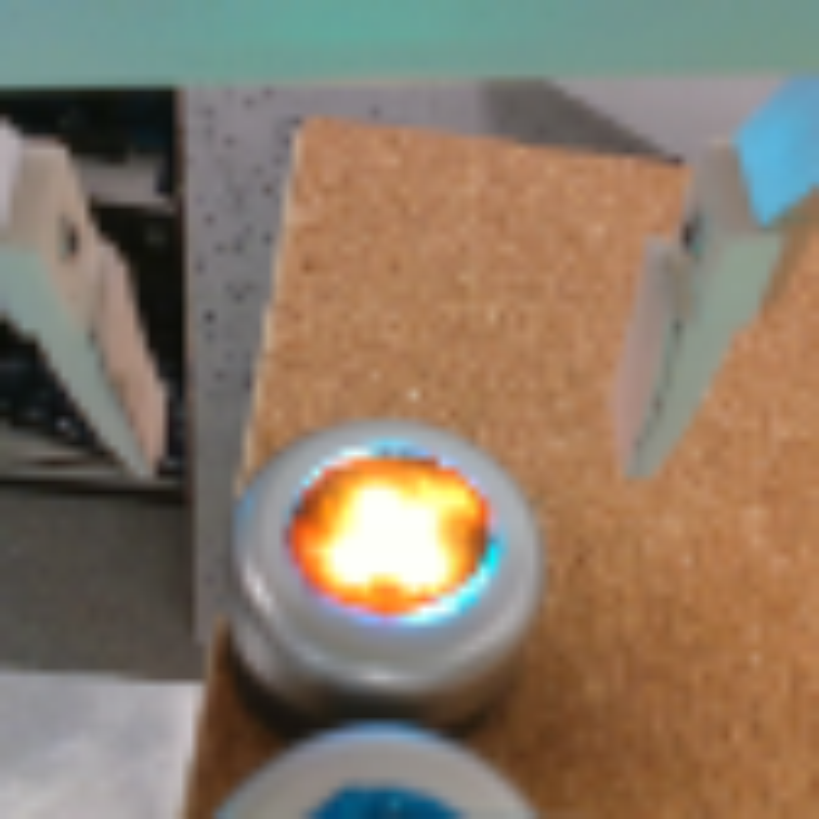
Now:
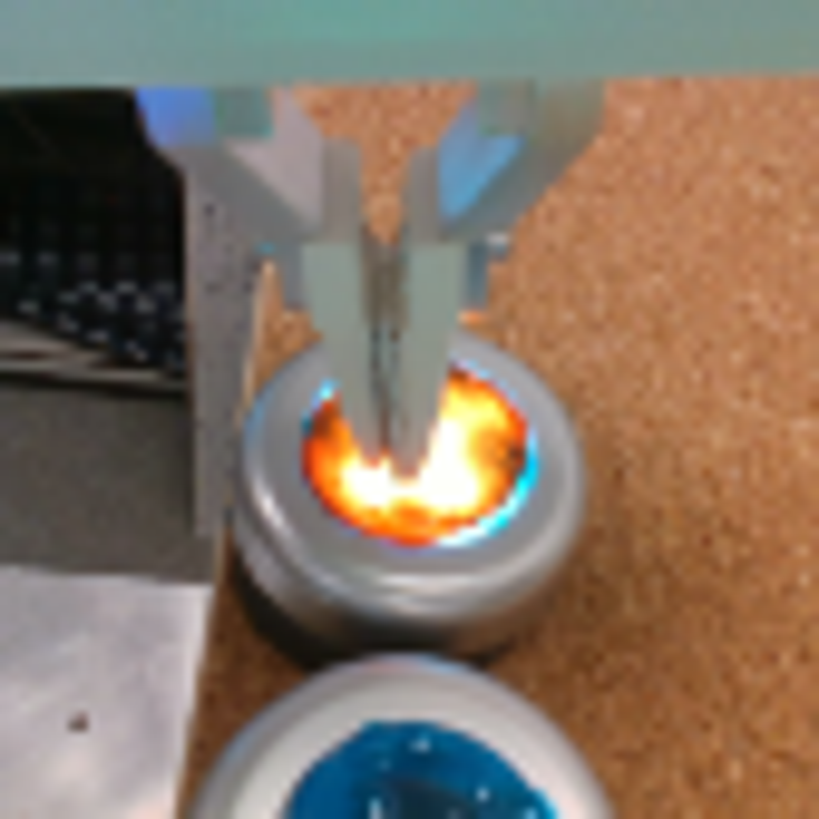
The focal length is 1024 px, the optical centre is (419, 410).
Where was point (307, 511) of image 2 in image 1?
[292, 590]
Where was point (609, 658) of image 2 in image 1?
[573, 734]
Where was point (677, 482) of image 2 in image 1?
[637, 568]
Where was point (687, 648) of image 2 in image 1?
[646, 722]
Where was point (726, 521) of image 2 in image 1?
[682, 604]
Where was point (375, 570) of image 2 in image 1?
[353, 644]
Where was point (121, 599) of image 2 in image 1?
[118, 699]
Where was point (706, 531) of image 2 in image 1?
[664, 614]
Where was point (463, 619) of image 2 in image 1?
[432, 690]
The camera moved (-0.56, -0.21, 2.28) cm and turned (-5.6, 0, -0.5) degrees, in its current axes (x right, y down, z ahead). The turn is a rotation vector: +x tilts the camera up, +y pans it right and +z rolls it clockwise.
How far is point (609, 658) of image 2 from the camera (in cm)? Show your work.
Match in image 1: (573, 734)
Lens distortion: small
Corrected for the turn = (573, 734) rotated by (5.6, 0, 0.5) degrees = (567, 628)
Shift in x = 567 − 609 = -42 px
Pixels from centre = 567 − 419 = 148 px
Depth = (focal length × move right − pixels from centre × move ahead) ÷ shift = (1024 × (-0.56) − 148 × 2.28) ÷ (-42) = (-573.44 − 337.44) ÷ (-42) = -910.88 ÷ (-42) = 21.7 cm
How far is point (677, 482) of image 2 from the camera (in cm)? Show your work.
Match in image 1: (637, 568)
Lens distortion: small
Corrected for the turn = (637, 568) rotated by (5.6, 0, 0.5) degrees = (634, 469)
Shift in x = 634 − 677 = -43 px
Pixels from centre = 634 − 419 = 215 px
Depth = (focal length × move right − pixels from centre × move ahead) ÷ shift = (1024 × (-0.56) − 215 × 2.28) ÷ (-43) = (-573.44 − 490.2) ÷ (-43) = -1063.64 ÷ (-43) = 24.7 cm
